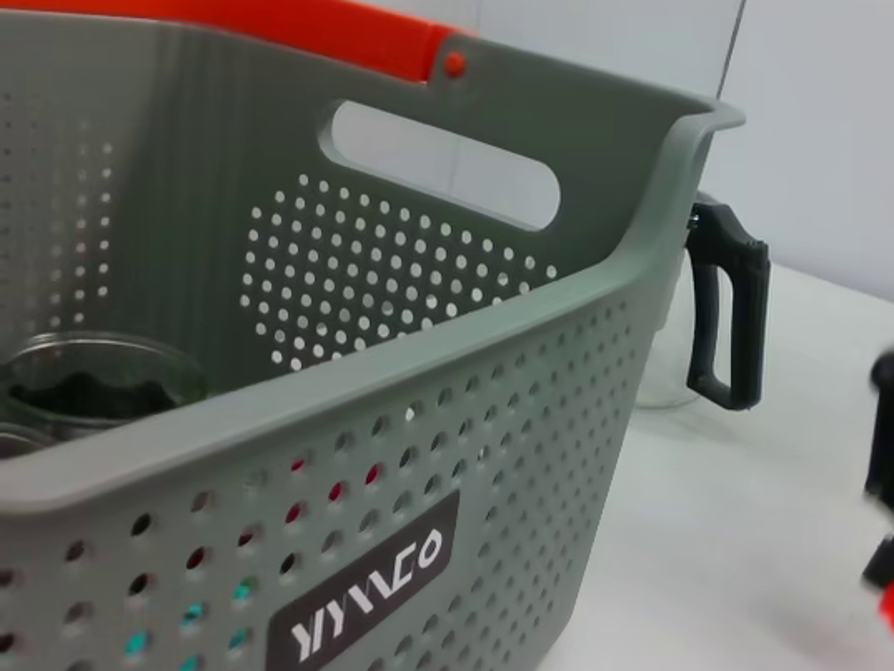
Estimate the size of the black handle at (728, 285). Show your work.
Real size ~ 10.6 cm
Edge pixels: (727, 206), (730, 408)
Apparent size = sqrt((730 - 727)**2 + (408 - 206)**2) = 202 px
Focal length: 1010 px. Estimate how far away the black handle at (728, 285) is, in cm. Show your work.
Depth = focal length * real size / apparent size = 1010 * 10.6 / 202 = 53.0 cm
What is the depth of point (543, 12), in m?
0.69
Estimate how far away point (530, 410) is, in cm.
24.9
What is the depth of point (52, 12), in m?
0.37
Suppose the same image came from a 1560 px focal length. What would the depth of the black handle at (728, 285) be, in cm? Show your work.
Depth = focal length * real size / apparent size = 1560 * 10.6 / 202 = 81.9 cm
